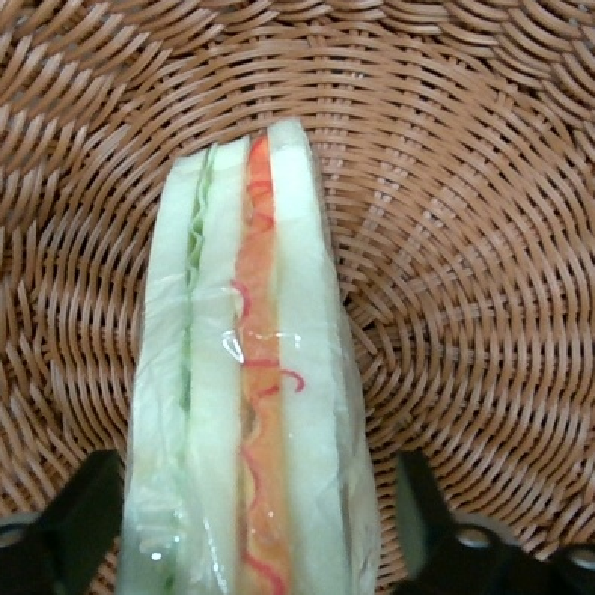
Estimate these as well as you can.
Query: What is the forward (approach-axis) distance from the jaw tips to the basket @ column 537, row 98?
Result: 1.8 in
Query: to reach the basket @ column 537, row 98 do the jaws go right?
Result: yes
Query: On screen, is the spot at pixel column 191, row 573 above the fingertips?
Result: no
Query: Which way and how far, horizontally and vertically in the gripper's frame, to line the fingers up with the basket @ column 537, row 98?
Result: 3.5 in to the right, then 4.2 in up
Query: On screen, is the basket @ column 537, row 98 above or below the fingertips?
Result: above
